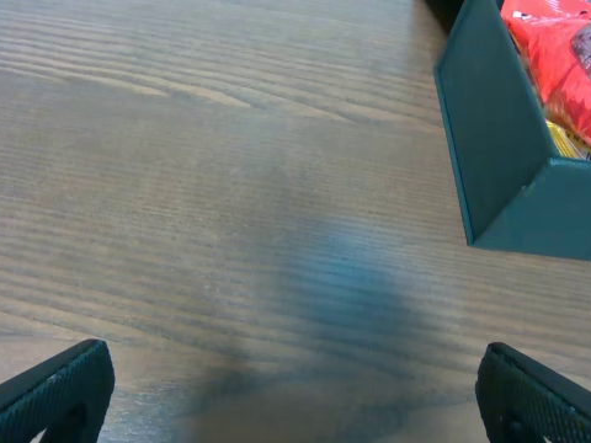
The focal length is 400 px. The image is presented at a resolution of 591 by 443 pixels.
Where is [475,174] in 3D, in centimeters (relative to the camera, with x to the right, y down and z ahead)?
(11.3, -3.0, 25.1)

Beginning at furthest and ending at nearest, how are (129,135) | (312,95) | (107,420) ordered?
1. (312,95)
2. (129,135)
3. (107,420)

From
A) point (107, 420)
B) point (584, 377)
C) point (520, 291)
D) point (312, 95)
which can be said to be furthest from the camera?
point (312, 95)

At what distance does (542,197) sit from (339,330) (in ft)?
0.403

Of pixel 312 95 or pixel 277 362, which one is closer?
pixel 277 362

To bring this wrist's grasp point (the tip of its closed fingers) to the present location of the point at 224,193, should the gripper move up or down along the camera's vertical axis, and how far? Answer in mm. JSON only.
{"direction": "up", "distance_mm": 51}

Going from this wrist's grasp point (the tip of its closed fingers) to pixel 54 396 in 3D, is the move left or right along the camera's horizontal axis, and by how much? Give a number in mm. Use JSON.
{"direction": "left", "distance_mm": 44}

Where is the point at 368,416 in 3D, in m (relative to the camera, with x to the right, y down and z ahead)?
(0.034, 0.091, 0.185)

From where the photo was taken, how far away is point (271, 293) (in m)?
0.215

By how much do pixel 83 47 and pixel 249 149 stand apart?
170 millimetres

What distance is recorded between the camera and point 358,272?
0.227 metres

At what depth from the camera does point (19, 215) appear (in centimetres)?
22.5

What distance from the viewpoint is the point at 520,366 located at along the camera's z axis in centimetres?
8.0

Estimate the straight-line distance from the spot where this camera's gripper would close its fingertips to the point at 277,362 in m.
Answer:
0.106

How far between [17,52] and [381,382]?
0.347m

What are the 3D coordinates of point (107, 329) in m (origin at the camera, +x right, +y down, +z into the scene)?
(-0.092, 0.053, 0.195)

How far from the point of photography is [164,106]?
0.286 metres

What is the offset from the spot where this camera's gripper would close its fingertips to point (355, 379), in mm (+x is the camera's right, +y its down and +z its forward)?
(30, 43, 99)

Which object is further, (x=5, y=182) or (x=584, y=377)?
(x=5, y=182)

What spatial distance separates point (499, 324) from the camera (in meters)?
0.218

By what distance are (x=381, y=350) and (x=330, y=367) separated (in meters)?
0.028

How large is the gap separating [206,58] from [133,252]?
18.3 cm

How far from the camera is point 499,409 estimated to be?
86 millimetres

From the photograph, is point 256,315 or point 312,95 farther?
point 312,95

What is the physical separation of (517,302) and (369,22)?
0.940 feet

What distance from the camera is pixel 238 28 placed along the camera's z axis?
1.154 ft

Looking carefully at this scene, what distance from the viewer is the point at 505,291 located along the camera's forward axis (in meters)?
0.230
